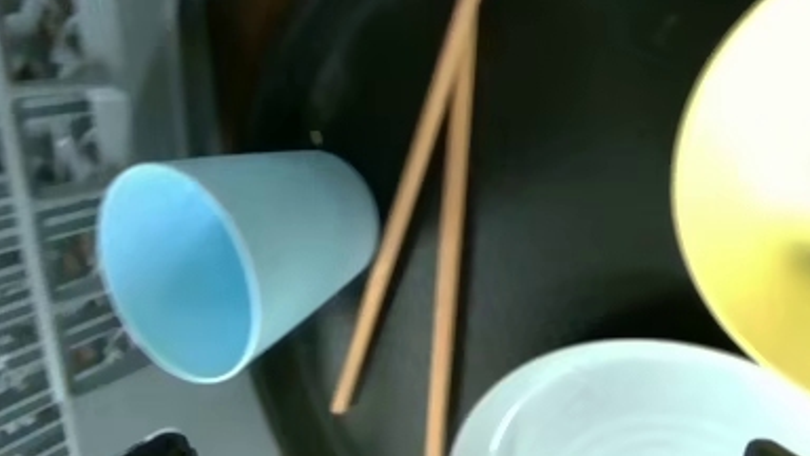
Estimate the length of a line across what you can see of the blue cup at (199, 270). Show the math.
Real span ≈ 9.9 cm
Edge pixels: (103, 279), (372, 256)
Apparent span = √((372 - 103)² + (279 - 256)²) = 270 px
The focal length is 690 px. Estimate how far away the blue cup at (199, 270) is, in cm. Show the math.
Distance from the camera = focal length · real span / apparent span = 690 · 9.9 / 270 = 25.3 cm
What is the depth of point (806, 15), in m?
0.167
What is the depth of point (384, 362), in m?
0.304
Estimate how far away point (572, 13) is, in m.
0.225
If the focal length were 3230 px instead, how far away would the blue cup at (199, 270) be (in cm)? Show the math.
Distance from the camera = focal length · real span / apparent span = 3230 · 9.9 / 270 = 118.4 cm
